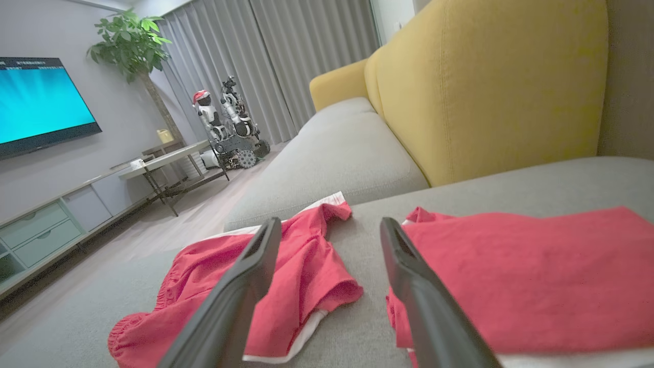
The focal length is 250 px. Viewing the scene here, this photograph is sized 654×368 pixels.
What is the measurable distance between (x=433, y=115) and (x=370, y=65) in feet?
4.531

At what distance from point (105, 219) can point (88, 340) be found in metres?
2.226

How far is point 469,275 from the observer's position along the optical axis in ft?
0.613

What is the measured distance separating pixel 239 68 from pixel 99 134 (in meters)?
1.807

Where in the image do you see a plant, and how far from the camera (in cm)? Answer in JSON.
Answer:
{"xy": [127, 46], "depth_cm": 264.0}

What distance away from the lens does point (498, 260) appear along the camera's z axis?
7.45 inches

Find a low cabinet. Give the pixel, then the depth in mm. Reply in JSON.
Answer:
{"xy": [51, 230], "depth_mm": 1640}

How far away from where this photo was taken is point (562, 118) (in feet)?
1.426

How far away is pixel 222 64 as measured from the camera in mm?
3326

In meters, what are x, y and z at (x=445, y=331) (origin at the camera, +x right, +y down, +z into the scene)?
(0.029, 0.031, 0.061)

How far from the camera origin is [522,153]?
1.535 ft

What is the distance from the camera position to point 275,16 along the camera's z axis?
3022mm

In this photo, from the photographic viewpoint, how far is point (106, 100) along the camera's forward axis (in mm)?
2510

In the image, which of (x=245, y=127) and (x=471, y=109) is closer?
(x=471, y=109)

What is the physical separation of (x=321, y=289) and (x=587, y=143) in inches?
22.60

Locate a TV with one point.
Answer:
(42, 102)

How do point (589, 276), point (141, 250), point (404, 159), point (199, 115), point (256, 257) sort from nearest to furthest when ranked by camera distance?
point (256, 257), point (589, 276), point (404, 159), point (141, 250), point (199, 115)

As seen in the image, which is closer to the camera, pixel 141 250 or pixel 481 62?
pixel 481 62

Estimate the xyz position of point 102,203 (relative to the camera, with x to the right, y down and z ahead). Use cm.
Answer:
(-182.9, -1.3, 198.8)

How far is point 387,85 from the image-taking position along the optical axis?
100.3 cm
